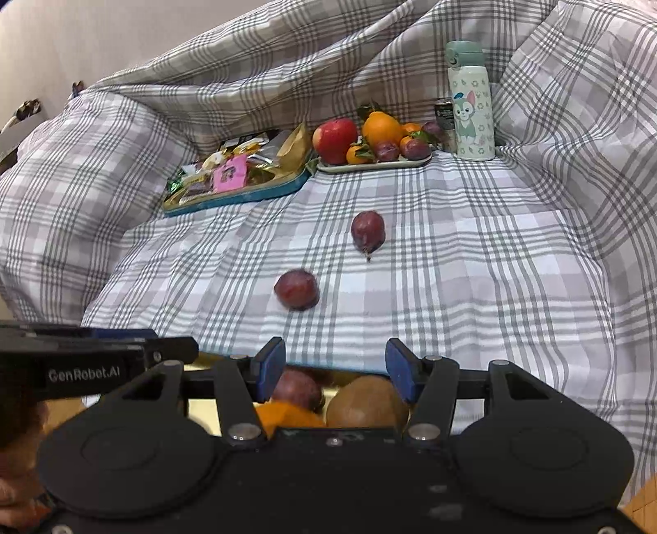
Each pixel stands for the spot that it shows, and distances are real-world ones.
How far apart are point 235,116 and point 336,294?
466 mm

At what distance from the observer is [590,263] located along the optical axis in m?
0.235

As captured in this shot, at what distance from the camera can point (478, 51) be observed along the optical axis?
13.06 inches

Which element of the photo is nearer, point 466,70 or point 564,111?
point 564,111

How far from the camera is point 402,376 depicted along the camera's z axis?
0.348 ft

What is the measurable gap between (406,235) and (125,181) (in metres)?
0.533

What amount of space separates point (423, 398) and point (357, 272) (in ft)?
0.806

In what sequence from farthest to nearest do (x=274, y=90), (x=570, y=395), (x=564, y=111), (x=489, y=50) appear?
1. (x=274, y=90)
2. (x=489, y=50)
3. (x=564, y=111)
4. (x=570, y=395)

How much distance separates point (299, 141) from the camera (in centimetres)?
49.2

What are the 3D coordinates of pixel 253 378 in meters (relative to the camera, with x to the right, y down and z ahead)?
(-0.028, 0.036, 0.095)

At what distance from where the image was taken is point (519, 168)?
1.229 ft

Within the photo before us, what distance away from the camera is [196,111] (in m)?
0.537

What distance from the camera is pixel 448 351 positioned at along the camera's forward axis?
0.745ft

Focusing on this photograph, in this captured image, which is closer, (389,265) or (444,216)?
(389,265)

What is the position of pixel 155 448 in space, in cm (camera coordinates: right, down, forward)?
(-3.6, 3.5, 4.5)

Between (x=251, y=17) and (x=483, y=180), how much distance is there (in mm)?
495

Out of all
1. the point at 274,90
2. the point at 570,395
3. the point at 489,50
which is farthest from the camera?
the point at 274,90

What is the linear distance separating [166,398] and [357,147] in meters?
0.457

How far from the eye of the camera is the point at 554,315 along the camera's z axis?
0.707 feet

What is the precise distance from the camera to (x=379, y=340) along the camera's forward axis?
0.250 m

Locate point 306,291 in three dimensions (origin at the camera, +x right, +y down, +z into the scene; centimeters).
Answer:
(-2.8, 2.0, 28.3)

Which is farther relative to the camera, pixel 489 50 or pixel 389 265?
pixel 489 50

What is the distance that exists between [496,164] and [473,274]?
0.811 ft
